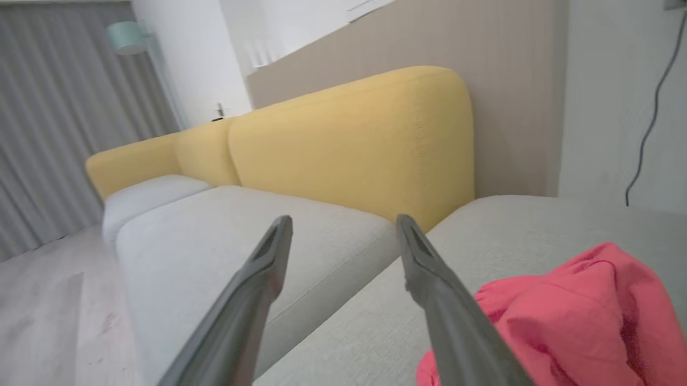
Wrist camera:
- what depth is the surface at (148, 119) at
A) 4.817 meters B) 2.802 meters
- B
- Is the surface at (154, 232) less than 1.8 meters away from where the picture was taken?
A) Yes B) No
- A
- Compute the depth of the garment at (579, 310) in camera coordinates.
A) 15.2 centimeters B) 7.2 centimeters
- A
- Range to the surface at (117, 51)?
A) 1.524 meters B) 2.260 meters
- B
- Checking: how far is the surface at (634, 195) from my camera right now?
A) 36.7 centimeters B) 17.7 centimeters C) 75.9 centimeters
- C
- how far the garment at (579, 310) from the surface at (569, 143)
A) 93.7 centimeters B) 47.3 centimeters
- A
